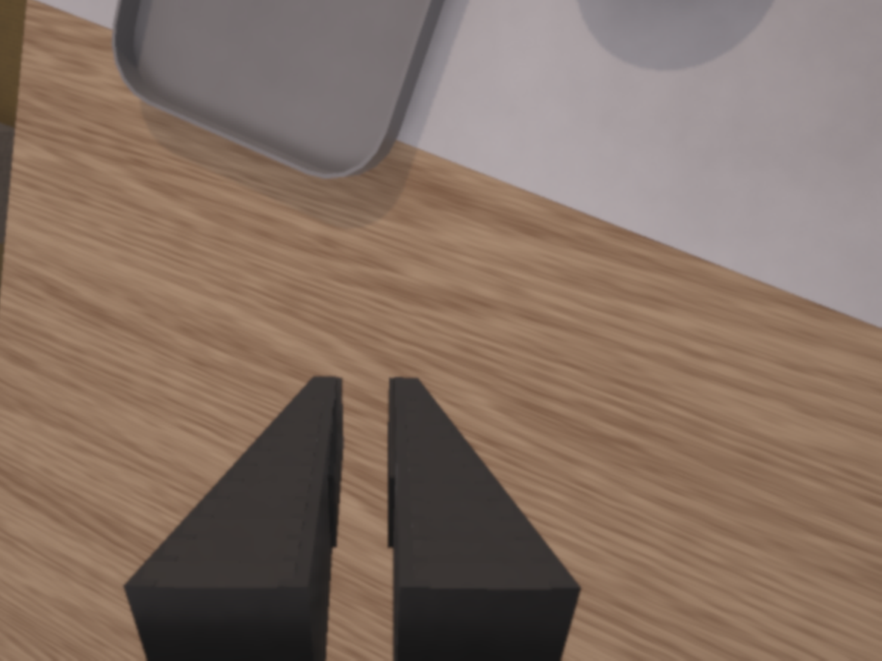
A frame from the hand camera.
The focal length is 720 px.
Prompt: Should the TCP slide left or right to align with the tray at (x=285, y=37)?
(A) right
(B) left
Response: B

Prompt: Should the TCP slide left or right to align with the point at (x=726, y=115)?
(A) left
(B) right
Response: B

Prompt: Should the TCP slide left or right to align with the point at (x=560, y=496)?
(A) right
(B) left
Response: A

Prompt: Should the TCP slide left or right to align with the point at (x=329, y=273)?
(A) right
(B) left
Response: B

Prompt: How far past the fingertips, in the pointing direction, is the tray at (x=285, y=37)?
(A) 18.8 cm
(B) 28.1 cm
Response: B

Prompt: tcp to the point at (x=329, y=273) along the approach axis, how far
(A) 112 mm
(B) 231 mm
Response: B

